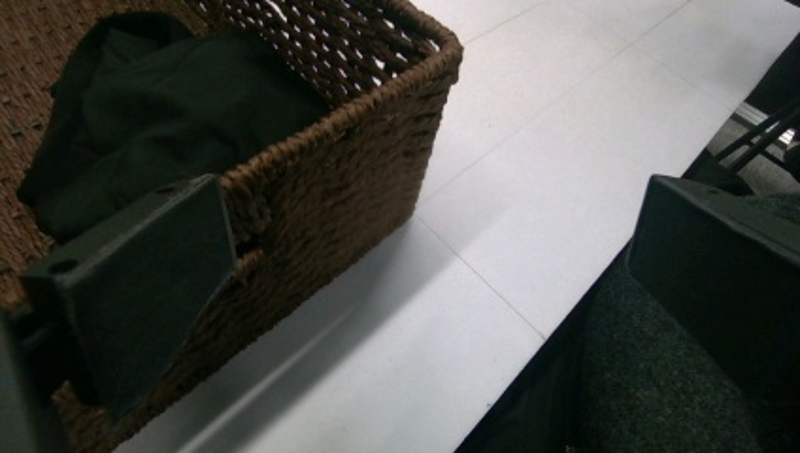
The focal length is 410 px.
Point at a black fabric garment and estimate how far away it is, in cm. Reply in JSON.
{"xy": [176, 102], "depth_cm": 17.6}
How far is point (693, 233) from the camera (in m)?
0.07
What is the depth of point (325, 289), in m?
0.22
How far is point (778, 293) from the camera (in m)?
0.06
